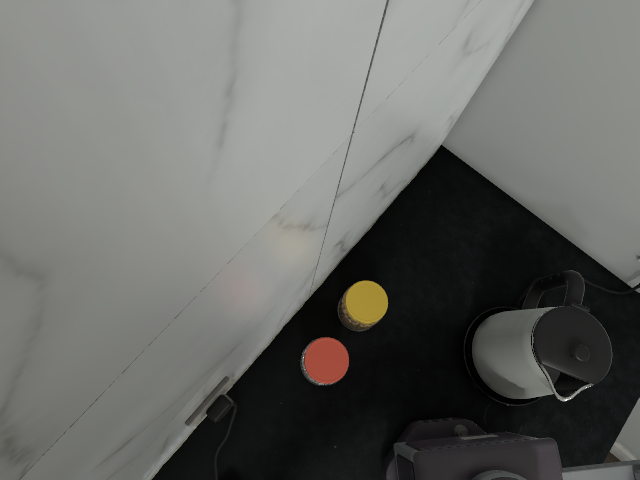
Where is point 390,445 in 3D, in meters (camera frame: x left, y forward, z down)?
(-0.126, 0.808, 0.366)

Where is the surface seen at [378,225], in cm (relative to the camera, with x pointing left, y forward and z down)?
(-12.1, 93.5, -3.0)

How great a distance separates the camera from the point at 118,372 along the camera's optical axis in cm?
24.9

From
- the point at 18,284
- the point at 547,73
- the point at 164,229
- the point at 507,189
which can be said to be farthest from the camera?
the point at 507,189

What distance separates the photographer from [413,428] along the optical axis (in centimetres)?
78.0

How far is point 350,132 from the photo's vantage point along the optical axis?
0.31 meters

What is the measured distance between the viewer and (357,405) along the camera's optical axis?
2.706 ft

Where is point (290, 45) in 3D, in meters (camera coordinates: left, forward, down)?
(0.010, 0.160, -0.069)

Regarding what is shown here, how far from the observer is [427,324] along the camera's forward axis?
2.886 feet

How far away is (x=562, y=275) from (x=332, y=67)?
68.4 centimetres

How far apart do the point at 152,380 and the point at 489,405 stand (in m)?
0.71

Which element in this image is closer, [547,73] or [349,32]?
[349,32]

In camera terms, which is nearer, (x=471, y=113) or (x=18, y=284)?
(x=18, y=284)

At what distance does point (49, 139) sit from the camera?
101 mm

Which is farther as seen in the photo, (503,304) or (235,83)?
(503,304)

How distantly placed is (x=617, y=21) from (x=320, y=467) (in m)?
0.80

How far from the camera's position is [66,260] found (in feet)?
0.45

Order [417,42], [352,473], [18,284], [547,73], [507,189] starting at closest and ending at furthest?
[18,284] < [417,42] < [547,73] < [352,473] < [507,189]

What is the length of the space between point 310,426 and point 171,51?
0.79 m

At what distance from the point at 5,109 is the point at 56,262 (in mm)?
59

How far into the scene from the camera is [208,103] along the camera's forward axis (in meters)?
0.14

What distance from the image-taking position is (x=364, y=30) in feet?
0.68

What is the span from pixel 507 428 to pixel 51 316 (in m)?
0.87
